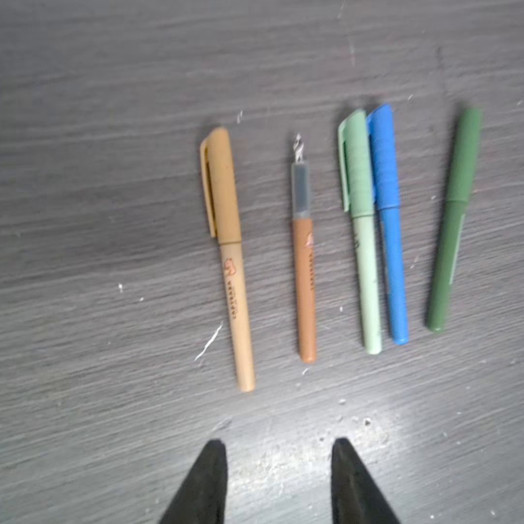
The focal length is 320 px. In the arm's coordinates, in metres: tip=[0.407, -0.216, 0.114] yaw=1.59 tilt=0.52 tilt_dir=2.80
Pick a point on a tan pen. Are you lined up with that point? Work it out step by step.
Tan pen: at (216, 160)
Where the gripper would land: (239, 373)
Gap right in the image ≈ -0.014 m
Gap up in the image ≈ 0.110 m
Image right, in the arm's axes = (cos(yaw), sin(yaw)) = (cos(1.59), sin(1.59)) = (-0.019, 1.000)
Image up, in the arm's axes = (-sin(yaw), cos(yaw)) = (-1.000, -0.019)
Move = gap right · image right + gap up · image up = -0.014 · (-0.019, 1.000) + 0.110 · (-1.000, -0.019) = (-0.110, -0.016) m
Goal = tip + move = (0.407, -0.216) + (-0.110, -0.016) = (0.297, -0.232) m
Distance to move = √((-0.110)² + (-0.016)²) = 0.111 m
Lined up (within 0.02 m)? 0.111 ≥ 0.02, so no
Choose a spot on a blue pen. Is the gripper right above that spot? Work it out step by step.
Blue pen: at (380, 124)
Where the gripper would land: (239, 373)
Gap right in the image ≈ 0.083 m
Gap up in the image ≈ 0.137 m
Image right, in the arm's axes = (cos(yaw), sin(yaw)) = (cos(1.59), sin(1.59)) = (-0.019, 1.000)
Image up, in the arm's axes = (-sin(yaw), cos(yaw)) = (-1.000, -0.019)
Move = gap right · image right + gap up · image up = 0.083 · (-0.019, 1.000) + 0.137 · (-1.000, -0.019) = (-0.139, 0.080) m
Goal = tip + move = (0.407, -0.216) + (-0.139, 0.080) = (0.268, -0.136) m
Distance to move = √((-0.139)² + 0.080²) = 0.160 m
Lined up (within 0.02 m)? 0.160 ≥ 0.02, so no
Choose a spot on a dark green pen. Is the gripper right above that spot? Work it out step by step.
Dark green pen: at (470, 120)
Where the gripper would land: (239, 373)
Gap right in the image ≈ 0.147 m
Gap up in the image ≈ 0.146 m
Image right, in the arm's axes = (cos(yaw), sin(yaw)) = (cos(1.59), sin(1.59)) = (-0.019, 1.000)
Image up, in the arm's axes = (-sin(yaw), cos(yaw)) = (-1.000, -0.019)
Move = gap right · image right + gap up · image up = 0.147 · (-0.019, 1.000) + 0.146 · (-1.000, -0.019) = (-0.149, 0.144) m
Goal = tip + move = (0.407, -0.216) + (-0.149, 0.144) = (0.258, -0.072) m
Distance to move = √((-0.149)² + 0.144²) = 0.207 m
Lined up (within 0.02 m)? 0.207 ≥ 0.02, so no
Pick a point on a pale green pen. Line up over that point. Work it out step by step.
Pale green pen: at (351, 130)
Where the gripper would land: (239, 373)
Gap right in the image ≈ 0.065 m
Gap up in the image ≈ 0.133 m
Image right, in the arm's axes = (cos(yaw), sin(yaw)) = (cos(1.59), sin(1.59)) = (-0.019, 1.000)
Image up, in the arm's axes = (-sin(yaw), cos(yaw)) = (-1.000, -0.019)
Move = gap right · image right + gap up · image up = 0.065 · (-0.019, 1.000) + 0.133 · (-1.000, -0.019) = (-0.134, 0.062) m
Goal = tip + move = (0.407, -0.216) + (-0.134, 0.062) = (0.273, -0.154) m
Distance to move = √((-0.134)² + 0.062²) = 0.148 m
Already lined up (within 0.02 m)? 0.148 ≥ 0.02, so no
